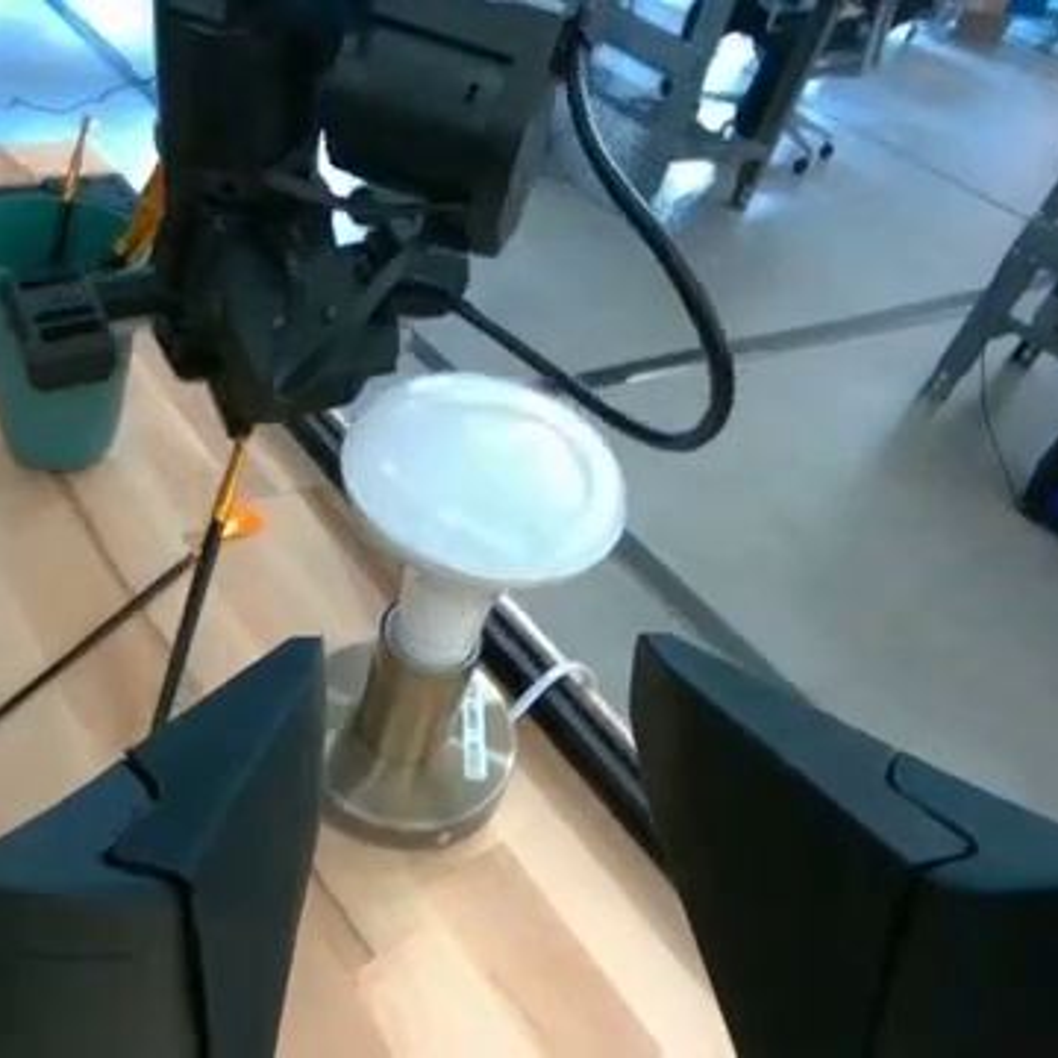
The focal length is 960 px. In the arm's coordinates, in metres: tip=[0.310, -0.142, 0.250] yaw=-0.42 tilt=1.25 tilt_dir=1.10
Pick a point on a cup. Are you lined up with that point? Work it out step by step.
Cup: pixel (66, 424)
Where the gripper would land if lowered vertically: below the picture
Error right in the picture ≈ -0.151 m
Error up in the picture ≈ 0.333 m
Picture right, in the arm's axes = (cos(yaw), sin(yaw)) = (cos(-0.42), sin(-0.42)) = (0.913, -0.408)
Picture up, in the arm's axes = (-sin(yaw), cos(yaw)) = (0.408, 0.913)
Move = error right · picture right + error up · picture up = -0.151 · (0.913, -0.408) + 0.333 · (0.408, 0.913) = (-0.002, 0.366) m
New position = tip + move = (0.310, -0.142) + (-0.002, 0.366) = (0.308, 0.224) m
Length of the move = √((-0.002)² + 0.366²) = 0.366 m
Lined up (within 0.02 m)? 0.366 ≥ 0.02, so no
